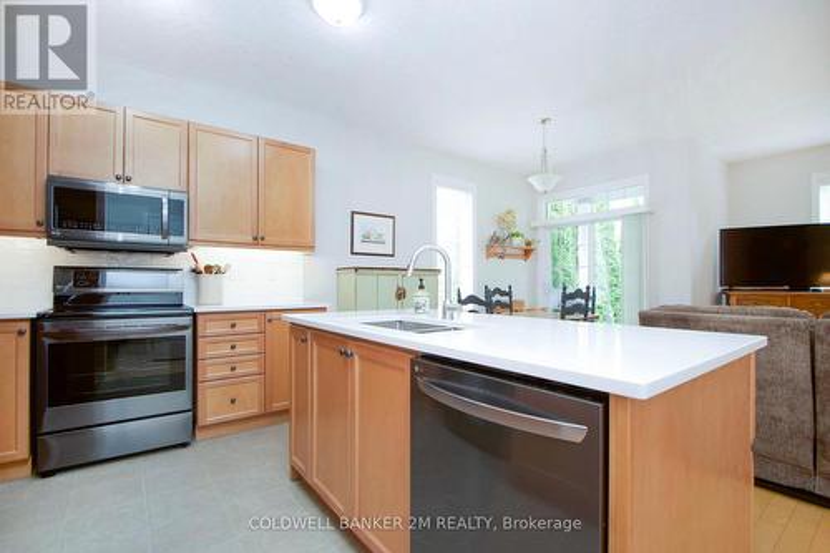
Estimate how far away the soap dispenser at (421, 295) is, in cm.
209.0
